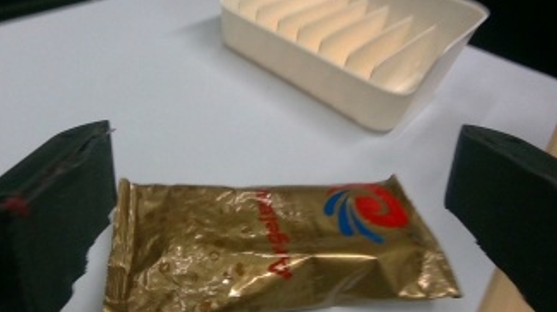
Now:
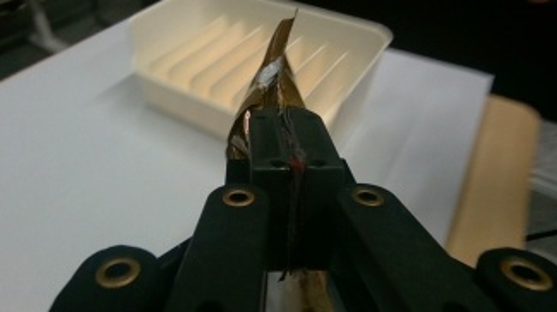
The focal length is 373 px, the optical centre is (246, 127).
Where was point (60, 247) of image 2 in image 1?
[132, 146]
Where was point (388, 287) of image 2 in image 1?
on the gripper
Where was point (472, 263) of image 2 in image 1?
hidden
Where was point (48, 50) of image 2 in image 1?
hidden
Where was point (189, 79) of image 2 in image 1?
[277, 21]
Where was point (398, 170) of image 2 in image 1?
hidden
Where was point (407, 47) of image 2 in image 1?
hidden
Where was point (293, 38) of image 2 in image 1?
[379, 6]
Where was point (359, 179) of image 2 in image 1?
[428, 147]
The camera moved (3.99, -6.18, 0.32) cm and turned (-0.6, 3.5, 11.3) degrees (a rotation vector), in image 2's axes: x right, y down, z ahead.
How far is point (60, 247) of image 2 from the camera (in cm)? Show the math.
Same point in image 1: (132, 146)
Lens distortion: small
Without the rotation = (132, 146) rotated by (0.6, -3.5, -11.3) degrees = (113, 167)
Parallax in y = 167 − 247 = -80 px
Pixels from centre = 167 − 127 = 40 px
Depth = (focal length × move down − pixels from centre × move ahead) ÷ parallax = (373 × (-6.18) − 40 × 0.32) ÷ (-80) = (-2305.14 − 12.8) ÷ (-80) = -2317.94 ÷ (-80) = 29.0 cm
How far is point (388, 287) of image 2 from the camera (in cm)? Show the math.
Same point in image 1: it moves with the camera, so can't triangulate
Depth by eye ≈ 5.3 cm
